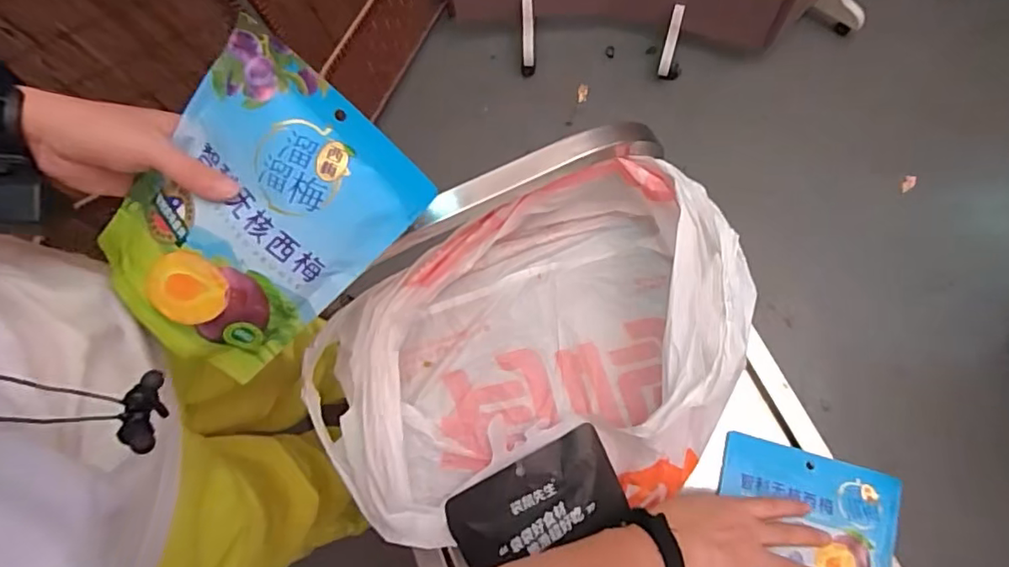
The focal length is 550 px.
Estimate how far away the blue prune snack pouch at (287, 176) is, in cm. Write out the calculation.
Opposite edges: (347, 99), (143, 327)
Actual size: about 20.5 cm
Size in the image = sqrt((347 - 143)^2 + (327 - 99)^2) = 306 px
Depth = focal length * actual size / size in the image = 550 * 20.5 / 306 = 36.8 cm
